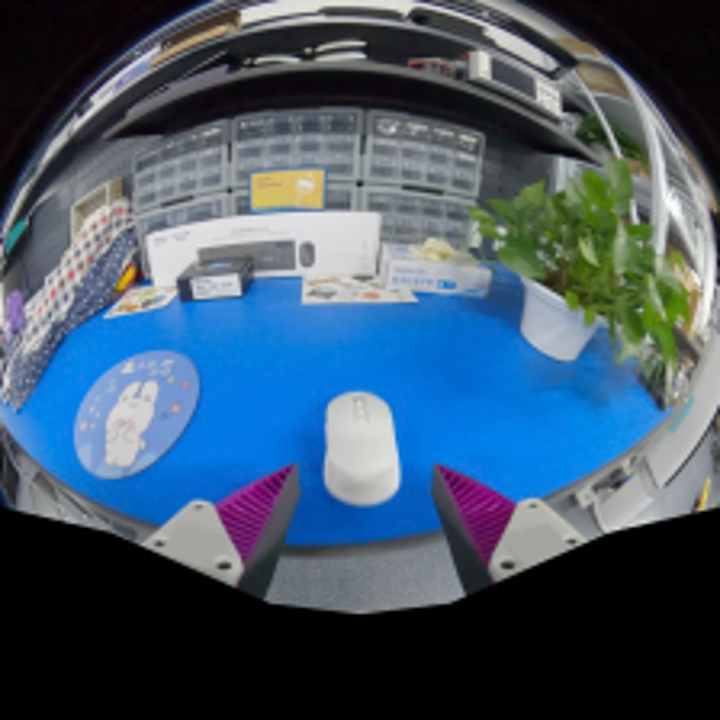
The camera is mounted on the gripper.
dist the low white box located at column 245, row 258 to the white pot located at column 557, row 319 - 0.57 metres.
point column 586, row 461 depth (from camera) - 0.23 metres.
farther object (the white pot located at column 557, row 319 | the flat tray located at column 143, row 300) - The flat tray.
3D distance between point column 368, row 593 and the mouse located at column 361, row 445 - 0.85 metres.
point column 368, row 593 depth value - 0.69 metres.
estimated depth of the low white box located at column 245, row 258 - 0.51 metres.
range to point column 486, row 351 - 0.39 metres.
the mouse located at column 361, row 445 depth value - 0.22 metres.
